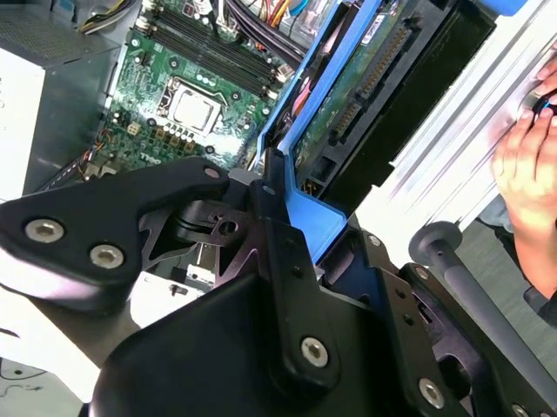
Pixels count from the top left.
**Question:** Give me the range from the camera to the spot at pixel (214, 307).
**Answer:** approximately 72 millimetres

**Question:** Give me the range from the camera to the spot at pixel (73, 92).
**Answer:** approximately 309 millimetres

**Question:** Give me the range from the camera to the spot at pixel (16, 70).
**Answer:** approximately 244 millimetres

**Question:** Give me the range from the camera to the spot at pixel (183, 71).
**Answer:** approximately 380 millimetres

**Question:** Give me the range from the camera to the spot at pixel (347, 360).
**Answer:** approximately 75 millimetres

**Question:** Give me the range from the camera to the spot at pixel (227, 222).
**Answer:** approximately 113 millimetres

